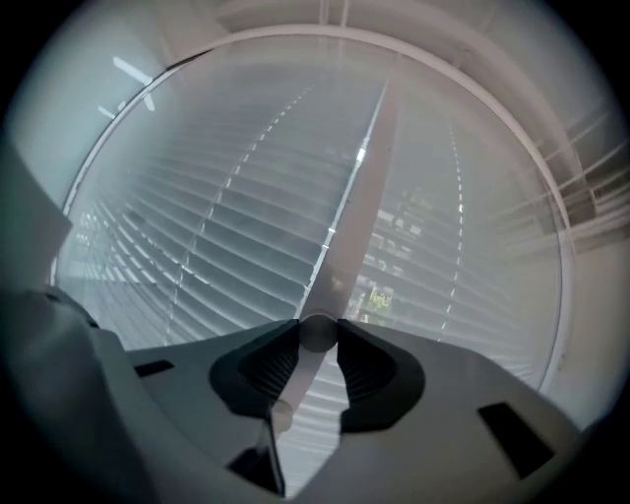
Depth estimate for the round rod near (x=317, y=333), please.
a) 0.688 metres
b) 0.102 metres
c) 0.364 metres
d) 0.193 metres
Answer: b)
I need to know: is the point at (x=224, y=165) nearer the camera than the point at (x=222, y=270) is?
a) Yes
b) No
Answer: b)
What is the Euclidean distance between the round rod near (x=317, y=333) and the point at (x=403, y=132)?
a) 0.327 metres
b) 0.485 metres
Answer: a)
